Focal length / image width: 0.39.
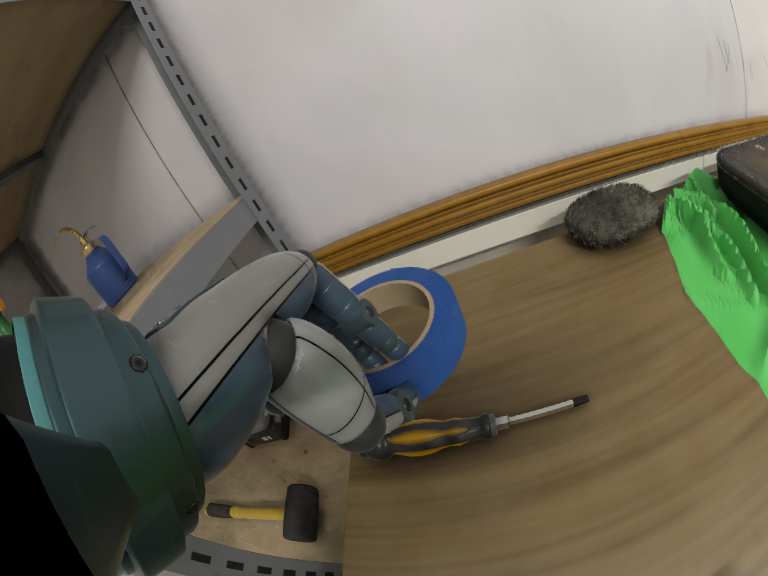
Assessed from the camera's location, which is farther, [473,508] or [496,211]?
[496,211]

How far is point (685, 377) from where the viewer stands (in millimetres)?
146

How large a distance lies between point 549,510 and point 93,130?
32.93 inches

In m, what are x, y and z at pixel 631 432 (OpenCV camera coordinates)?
(0.187, 0.109, 0.149)

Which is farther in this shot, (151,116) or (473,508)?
(151,116)

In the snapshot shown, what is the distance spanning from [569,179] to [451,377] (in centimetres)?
35.5

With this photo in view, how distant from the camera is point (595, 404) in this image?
0.182m

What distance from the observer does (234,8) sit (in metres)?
0.240

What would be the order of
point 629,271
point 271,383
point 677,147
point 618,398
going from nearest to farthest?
point 271,383 → point 618,398 → point 629,271 → point 677,147

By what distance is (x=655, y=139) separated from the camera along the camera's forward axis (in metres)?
0.309

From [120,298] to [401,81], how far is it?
21.21 inches

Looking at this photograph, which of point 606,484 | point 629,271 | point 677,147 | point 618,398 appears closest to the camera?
point 606,484

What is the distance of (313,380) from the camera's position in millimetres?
80

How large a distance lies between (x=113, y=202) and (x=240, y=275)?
0.631 m

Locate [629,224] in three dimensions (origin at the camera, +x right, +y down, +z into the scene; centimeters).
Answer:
(28.7, -7.4, 25.7)

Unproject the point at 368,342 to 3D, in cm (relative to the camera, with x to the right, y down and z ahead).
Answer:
(-0.8, 2.9, 15.8)

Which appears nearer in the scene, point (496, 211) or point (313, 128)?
point (313, 128)

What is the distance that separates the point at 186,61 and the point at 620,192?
2.099 feet

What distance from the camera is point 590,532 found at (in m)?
0.114

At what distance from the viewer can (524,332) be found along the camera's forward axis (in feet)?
0.881

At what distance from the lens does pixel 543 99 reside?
0.321 m

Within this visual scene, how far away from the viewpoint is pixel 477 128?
1.180 ft

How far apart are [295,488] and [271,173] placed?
50.6 centimetres
